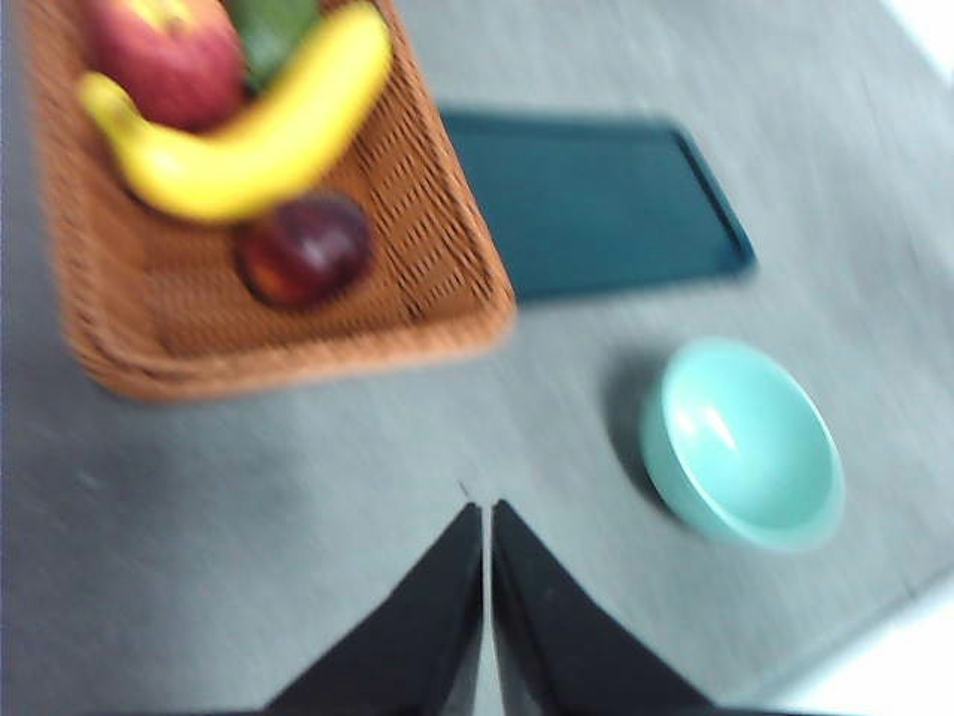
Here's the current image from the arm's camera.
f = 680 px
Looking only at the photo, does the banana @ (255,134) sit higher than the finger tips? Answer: Yes.
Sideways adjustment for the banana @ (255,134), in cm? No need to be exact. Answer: Something like 12 centimetres left.
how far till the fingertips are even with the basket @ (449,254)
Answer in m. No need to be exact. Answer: The basket @ (449,254) is 0.26 metres ahead.
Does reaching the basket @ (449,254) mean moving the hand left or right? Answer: The basket @ (449,254)? left.
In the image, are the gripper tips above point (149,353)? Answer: No.
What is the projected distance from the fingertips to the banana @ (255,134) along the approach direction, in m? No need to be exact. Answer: Around 0.26 metres to go.
